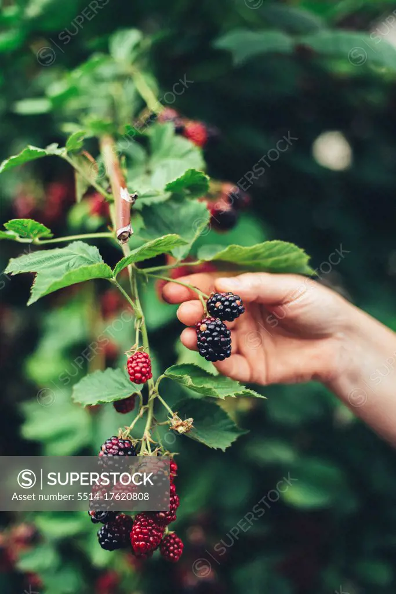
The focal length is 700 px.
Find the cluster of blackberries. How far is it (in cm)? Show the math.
Location: (143, 522)
Opposite edges: (125, 440), (148, 557)
Span in the image = √((148 - 125)² + (557 - 440)²) = 119 px
Real span ≈ 7.3 cm
Distance from the camera = focal length · real span / span in the image = 700 · 7.3 / 119 = 42.9 cm
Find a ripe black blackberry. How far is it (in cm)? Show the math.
Location: (213, 340)
Opposite edges: (206, 318), (220, 361)
Span in the image = √((220 - 206)² + (361 - 318)²) = 45 px
Real span ≈ 2.9 cm
Distance from the camera = focal length · real span / span in the image = 700 · 2.9 / 45 = 45.1 cm
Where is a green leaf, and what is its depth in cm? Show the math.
Location: (261, 257)
Opposite edges: (198, 252), (308, 260)
Span in the image = √((308 - 198)² + (260 - 252)²) = 110 px
Real span ≈ 7.8 cm
Distance from the camera = focal length · real span / span in the image = 700 · 7.8 / 110 = 49.6 cm
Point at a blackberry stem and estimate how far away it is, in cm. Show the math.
Location: (180, 282)
Opposite edges: (144, 270), (208, 295)
Span in the image = √((208 - 144)² + (295 - 270)²) = 69 px
Real span ≈ 4.6 cm
Distance from the camera = focal length · real span / span in the image = 700 · 4.6 / 69 = 46.7 cm
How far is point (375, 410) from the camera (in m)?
0.64
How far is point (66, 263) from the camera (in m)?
0.43
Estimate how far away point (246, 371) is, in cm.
58.8
